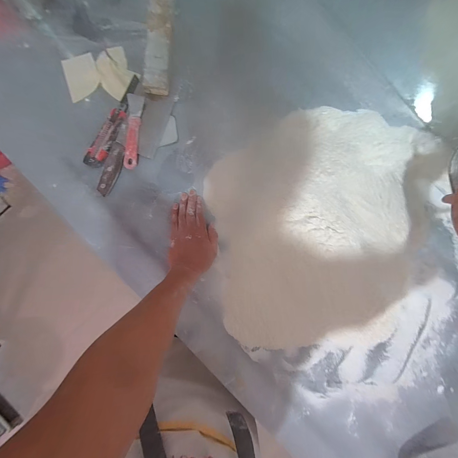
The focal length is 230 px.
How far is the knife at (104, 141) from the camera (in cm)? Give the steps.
Edges: (122, 109), (90, 166)
Physical size across the view ≈ 14.9 cm
Size in pixels = √((122 - 90)² + (166 - 109)²) = 65 px
Distance from the camera = focal length × physical size / size in pixels = 230 × 14.9 / 65 = 52.7 cm
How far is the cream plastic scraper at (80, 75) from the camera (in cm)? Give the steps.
Edges: (74, 56), (87, 97)
Physical size across the view ≈ 9.8 cm
Size in pixels = √((87 - 74)² + (97 - 56)²) = 43 px
Distance from the camera = focal length × physical size / size in pixels = 230 × 9.8 / 43 = 52.4 cm
